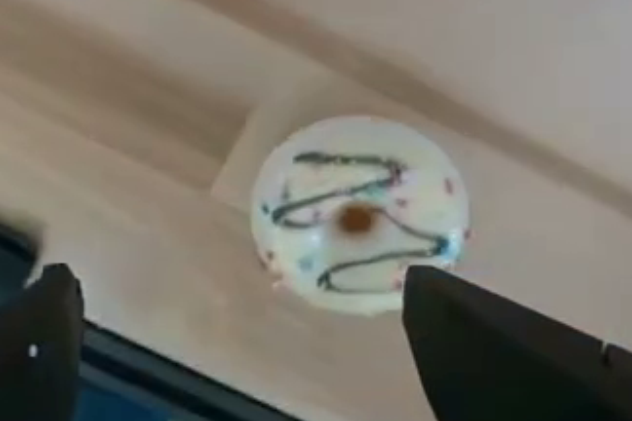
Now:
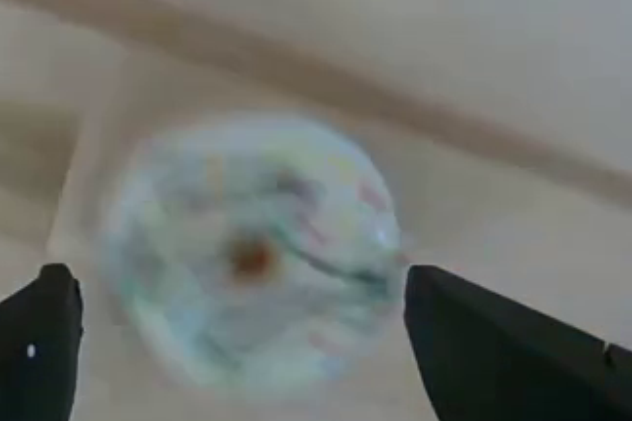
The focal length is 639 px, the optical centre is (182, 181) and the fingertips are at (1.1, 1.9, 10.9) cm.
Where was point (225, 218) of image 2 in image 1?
[344, 189]
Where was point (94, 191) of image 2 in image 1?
[254, 158]
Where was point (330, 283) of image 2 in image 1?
[414, 244]
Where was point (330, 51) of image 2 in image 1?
[439, 78]
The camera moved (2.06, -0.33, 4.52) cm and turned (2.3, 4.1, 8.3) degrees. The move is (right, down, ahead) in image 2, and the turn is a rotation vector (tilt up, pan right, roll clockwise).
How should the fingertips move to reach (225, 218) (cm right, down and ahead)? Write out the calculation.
In image 1: (344, 189)
Lens distortion: small
Corrected for the turn = (344, 189) rotated by (-2.3, -4.1, -8.3) degrees = (298, 194)
Shift in x = 298 - 225 = 73 px
Pixels from centre = 298 - 182 = 116 px
Depth = (focal length × move right - pixels from centre × move ahead) / shift = (639 × 2.06 - 116 × 4.52) / 73 = (1316.34 - 524.32) / 73 = 792.02 / 73 = 10.8 cm
Right of the camera = (x - centre x) × depth / focal length = (225 - 182) × 10.8 / 639 = 0.7 cm
Down from the camera = (y - centre y) × depth / focal length = (218 - 181) × 10.8 / 639 = 0.6 cm
From the fingertips = (right, down, depth) - fingertips = (0.7, 0.6, 10.8) - (1.1, 1.9, 10.9) = (-0.4, -1.3, -0.1) cm
Would the fingertips close on that exact spot? maybe
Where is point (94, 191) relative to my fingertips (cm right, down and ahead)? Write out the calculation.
In image 1: (254, 158)
Lens distortion: small
Corrected for the turn = (254, 158) rotated by (-2.3, -4.1, -8.3) degrees = (206, 177)
Shift in x = 206 - 94 = 112 px
Pixels from centre = 206 - 182 = 24 px
Depth = (focal length × move right - pixels from centre × move ahead) / shift = (639 × 2.06 - 24 × 4.52) / 112 = (1316.34 - 108.48) / 112 = 1207.86 / 112 = 10.8 cm
Right of the camera = (x - centre x) × depth / focal length = (94 - 182) × 10.8 / 639 = -1.5 cm
Down from the camera = (y - centre y) × depth / focal length = (191 - 181) × 10.8 / 639 = 0.2 cm
From the fingertips = (right, down, depth) - fingertips = (-1.5, 0.2, 10.8) - (1.1, 1.9, 10.9) = (-2.6, -1.7, -0.1) cm
Would the fingertips close on that exact spot? maybe
